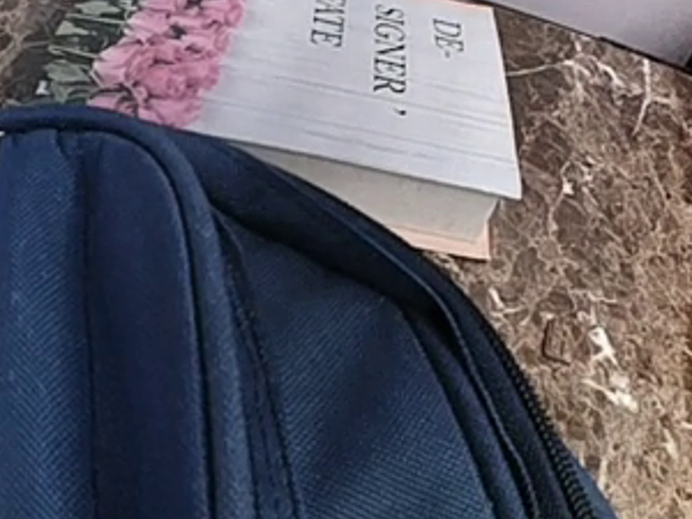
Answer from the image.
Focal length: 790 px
Q: I want to know how far the point at <605, 314> is from the camera. I need it in cm. Answer in JSON.
A: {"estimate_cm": 36.2}
Q: What distance is the point at <487, 381> from the camera at (cm)? Answer in JSON.
A: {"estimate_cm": 14.0}
Q: How much distance separates the camera from the point at <450, 504> (cm)? Answer in JSON.
A: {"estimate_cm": 12.4}
Q: Work out how far the point at <144, 474> is from the point at <568, 400>. I need it in cm. Answer in JSON.
A: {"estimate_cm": 25.8}
